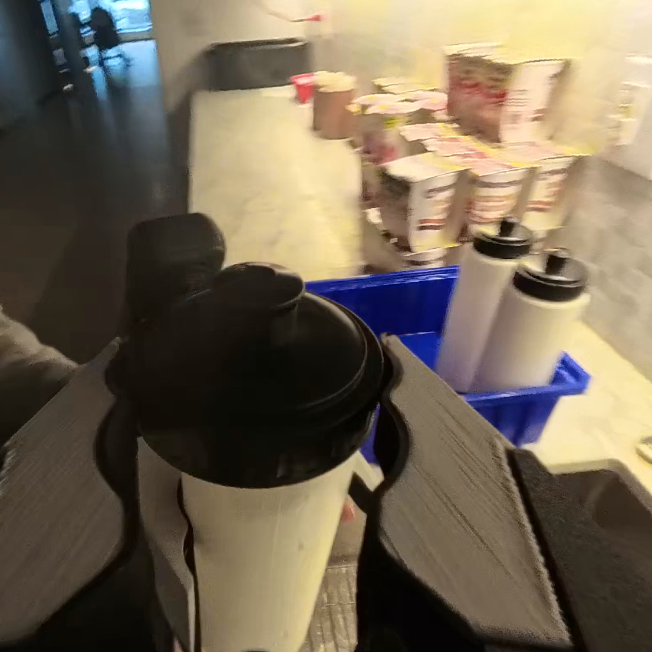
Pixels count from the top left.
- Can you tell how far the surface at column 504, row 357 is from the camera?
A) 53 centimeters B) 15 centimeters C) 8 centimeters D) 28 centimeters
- A
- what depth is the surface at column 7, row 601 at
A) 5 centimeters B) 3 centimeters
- A
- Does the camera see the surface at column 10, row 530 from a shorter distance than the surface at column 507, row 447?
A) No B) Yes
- B
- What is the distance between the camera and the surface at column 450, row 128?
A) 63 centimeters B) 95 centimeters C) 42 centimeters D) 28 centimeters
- B
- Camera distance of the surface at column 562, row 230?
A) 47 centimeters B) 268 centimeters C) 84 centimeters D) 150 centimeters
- C
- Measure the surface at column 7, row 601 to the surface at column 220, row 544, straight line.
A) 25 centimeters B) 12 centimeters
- B
